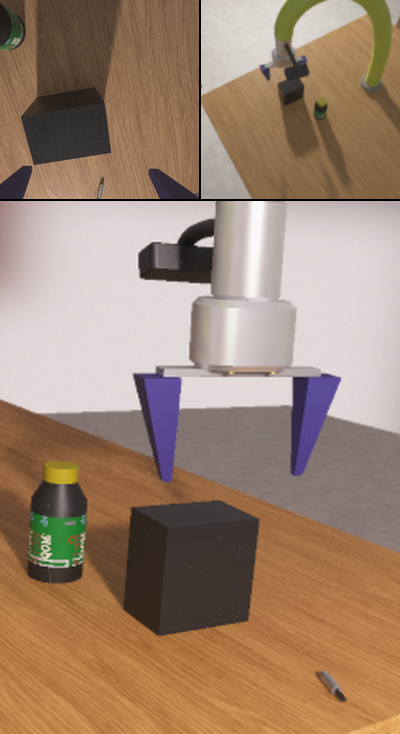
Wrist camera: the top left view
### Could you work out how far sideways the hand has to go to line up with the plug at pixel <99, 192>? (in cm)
2.5 centimeters to the right to line up with the plug at pixel <99, 192>.

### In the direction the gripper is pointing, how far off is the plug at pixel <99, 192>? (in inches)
Still 4.5 inches.

